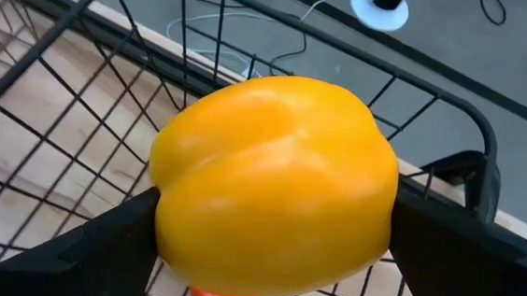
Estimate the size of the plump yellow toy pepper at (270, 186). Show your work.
Actual size ~ 7.3 cm
Opposite edges: (160, 197), (397, 175)
Size in the image = sqrt((397 - 160)**2 + (197 - 175)**2) = 238 px
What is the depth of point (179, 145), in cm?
9.5
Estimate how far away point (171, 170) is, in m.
0.10
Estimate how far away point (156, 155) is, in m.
0.10
